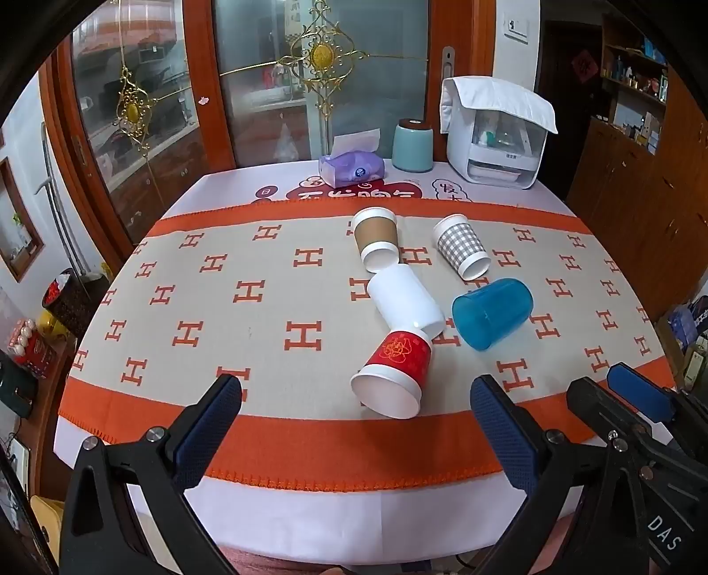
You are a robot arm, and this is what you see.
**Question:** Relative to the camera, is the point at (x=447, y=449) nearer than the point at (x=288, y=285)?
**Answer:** Yep

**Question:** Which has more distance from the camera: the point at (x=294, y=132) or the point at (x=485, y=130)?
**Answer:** The point at (x=294, y=132)

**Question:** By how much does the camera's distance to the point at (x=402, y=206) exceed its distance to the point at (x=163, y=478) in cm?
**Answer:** 48.7 centimetres

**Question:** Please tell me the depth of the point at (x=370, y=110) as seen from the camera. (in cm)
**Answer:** 66.0 centimetres

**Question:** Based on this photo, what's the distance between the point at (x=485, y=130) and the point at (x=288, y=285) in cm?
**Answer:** 59.3 centimetres

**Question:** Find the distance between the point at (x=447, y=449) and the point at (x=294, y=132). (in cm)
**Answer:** 85.1 centimetres

